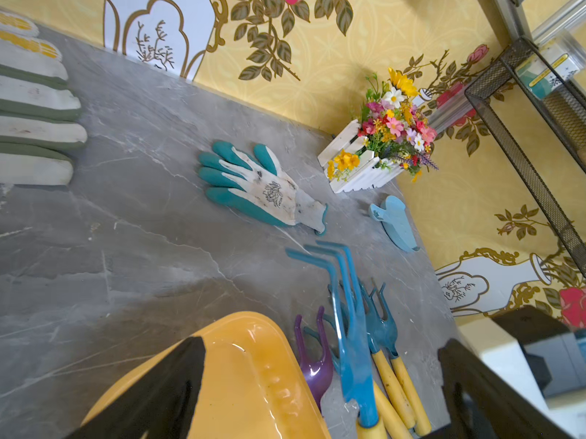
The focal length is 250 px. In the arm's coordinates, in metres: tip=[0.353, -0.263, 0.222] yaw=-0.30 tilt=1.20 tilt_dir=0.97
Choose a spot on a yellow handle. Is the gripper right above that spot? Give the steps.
Yellow handle: pixel (423, 421)
Going straight down, the gripper lands at: (179, 383)
Error right in the picture ≈ 0.350 m
Error up in the picture ≈ -0.035 m
Picture right, in the arm's axes = (cos(yaw), sin(yaw)) = (cos(-0.30), sin(-0.30)) = (0.955, -0.296)
Picture up, in the arm's axes = (-sin(yaw), cos(yaw)) = (0.296, 0.955)
Move = error right · picture right + error up · picture up = 0.350 · (0.955, -0.296) + (-0.035) · (0.296, 0.955) = (0.324, -0.137) m
Target = tip + move = (0.353, -0.263) + (0.324, -0.137) = (0.677, -0.400) m
Distance to move = √(0.324² + (-0.137)²) = 0.352 m
Lined up (within 0.02 m)? 0.352 ≥ 0.02, so no
